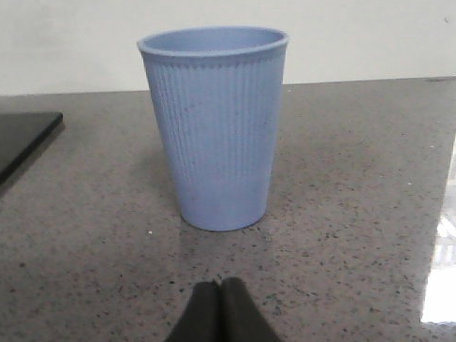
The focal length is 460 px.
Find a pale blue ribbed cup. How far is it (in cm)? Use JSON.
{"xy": [214, 78], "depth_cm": 22.0}
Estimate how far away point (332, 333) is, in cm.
20.0
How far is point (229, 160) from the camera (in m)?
0.246
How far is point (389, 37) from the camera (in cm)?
55.2
